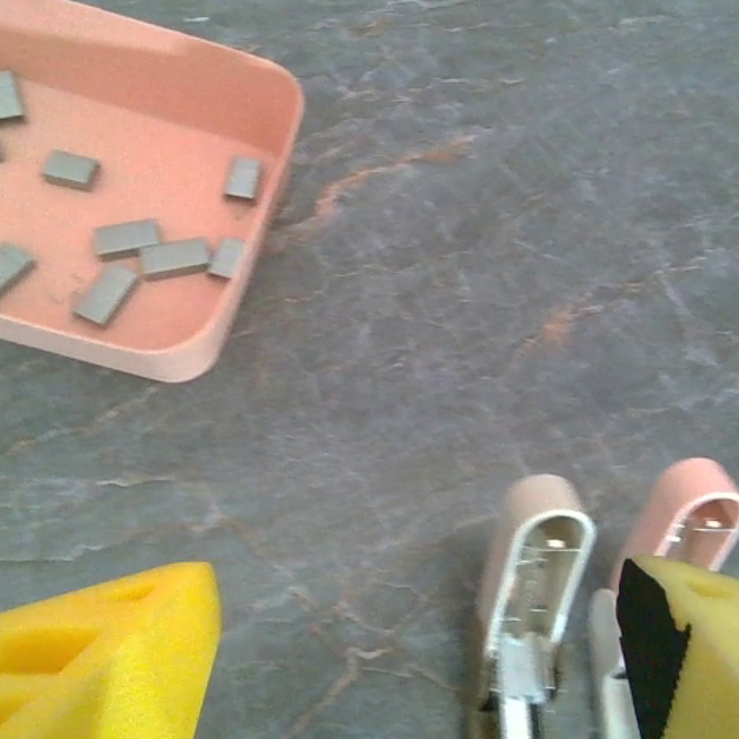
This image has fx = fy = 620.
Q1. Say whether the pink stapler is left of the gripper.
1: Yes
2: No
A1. 2

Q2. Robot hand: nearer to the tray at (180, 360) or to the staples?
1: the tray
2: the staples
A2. 1

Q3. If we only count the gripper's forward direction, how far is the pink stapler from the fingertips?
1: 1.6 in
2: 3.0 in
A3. 2

